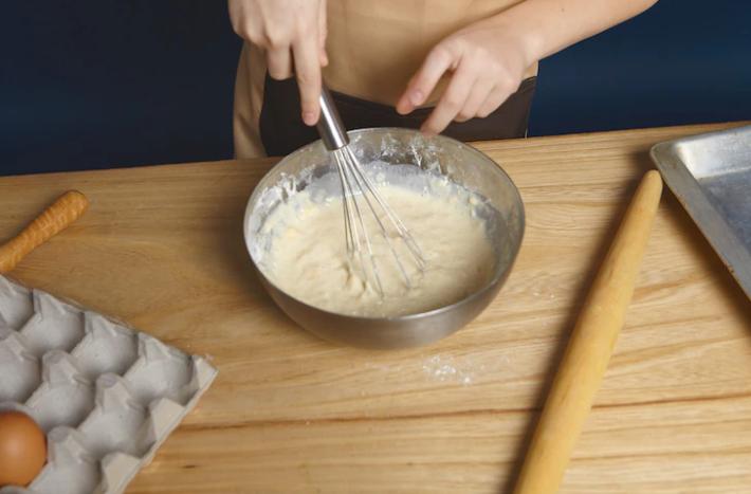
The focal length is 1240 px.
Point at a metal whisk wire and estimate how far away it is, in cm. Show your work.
Pixel: (362, 203)
Edge pixels: (322, 91), (406, 286)
Size in the image = √((406 − 322)² + (286 − 91)²) = 212 px
Real size ≈ 18.8 cm
Distance from the camera = focal length × real size ÷ size in the image = 1240 × 18.8 ÷ 212 = 110.0 cm
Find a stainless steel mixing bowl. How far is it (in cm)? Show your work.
Pixel: (395, 153)
Edge pixels: (246, 244), (524, 215)
Size in the image = √((524 − 246)² + (244 − 215)²) = 280 px
Real size ≈ 24.7 cm
Distance from the camera = focal length × real size ÷ size in the image = 1240 × 24.7 ÷ 280 = 109.4 cm
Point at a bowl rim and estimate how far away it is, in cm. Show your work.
Pixel: (392, 317)
Edge pixels: (242, 229), (524, 235)
Size in the image = √((524 − 242)² + (235 − 229)²) = 282 px
Real size ≈ 22.4 cm
Distance from the camera = focal length × real size ÷ size in the image = 1240 × 22.4 ÷ 282 = 98.5 cm
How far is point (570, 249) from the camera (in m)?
1.097
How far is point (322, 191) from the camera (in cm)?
114.7
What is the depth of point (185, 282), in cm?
108.3
